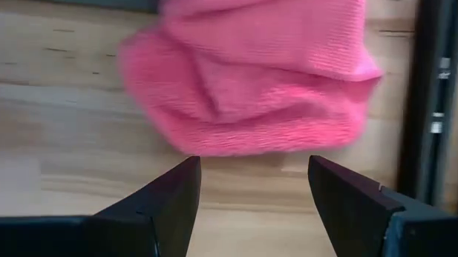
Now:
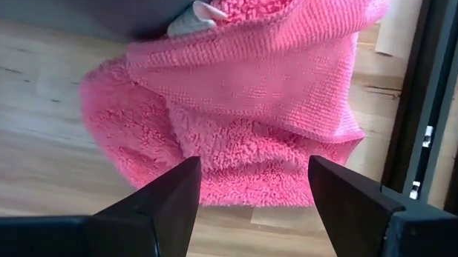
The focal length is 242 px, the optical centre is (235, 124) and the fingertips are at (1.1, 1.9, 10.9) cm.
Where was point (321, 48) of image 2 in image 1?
out of view
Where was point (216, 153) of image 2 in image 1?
[245, 102]
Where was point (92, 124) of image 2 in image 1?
[133, 85]
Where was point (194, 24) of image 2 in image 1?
out of view
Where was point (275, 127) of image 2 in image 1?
[296, 71]
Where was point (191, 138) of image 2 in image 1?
[221, 89]
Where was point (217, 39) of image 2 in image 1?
out of view
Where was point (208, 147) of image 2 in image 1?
[237, 96]
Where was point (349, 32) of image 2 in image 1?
out of view
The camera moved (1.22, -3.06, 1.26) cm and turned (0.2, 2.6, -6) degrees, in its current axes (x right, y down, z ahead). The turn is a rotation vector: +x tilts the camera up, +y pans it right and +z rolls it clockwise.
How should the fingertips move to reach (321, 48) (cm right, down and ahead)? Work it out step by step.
In image 1: out of view, so can't triangulate
Depth by eye ≈ 12.0 cm
Right of the camera = (x − centre x) × depth ÷ focal length = (321 − 235) × 12.0 ÷ 242 = 4.3 cm
Down from the camera = (y − centre y) × depth ÷ focal length = (48 − 124) × 12.0 ÷ 242 = -3.8 cm
Offset = (right, down, depth) − fingertips = (4.3, -3.8, 12.0) − (1.1, 1.9, 10.9) = (3.2, -5.7, 1.1) cm
Between the fingers? no
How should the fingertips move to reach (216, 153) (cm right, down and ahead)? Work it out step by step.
In image 1: (245, 102)
Lens distortion: small
Without the rotation = (245, 102) rotated by (-0.2, -2.6, 6) degrees = (236, 103)
Parallax in y = 103 − 153 = -50 px
Pixels from centre = 103 − 124 = -21 px
Depth = (focal length × move down − pixels from centre × move ahead) ÷ parallax = (242 × (-3.06) − (-21) × 1.26) ÷ (-50) = (-740.52 − (-26.46)) ÷ (-50) = -714.06 ÷ (-50) = 14.3 cm
Right of the camera = (x − centre x) × depth ÷ focal length = (216 − 235) × 14.3 ÷ 242 = -1.1 cm
Down from the camera = (y − centre y) × depth ÷ focal length = (153 − 124) × 14.3 ÷ 242 = 1.7 cm
Offset = (right, down, depth) − fingertips = (-1.1, 1.7, 14.3) − (1.1, 1.9, 10.9) = (-2.2, -0.2, 3.4) cm
Between the fingers? no
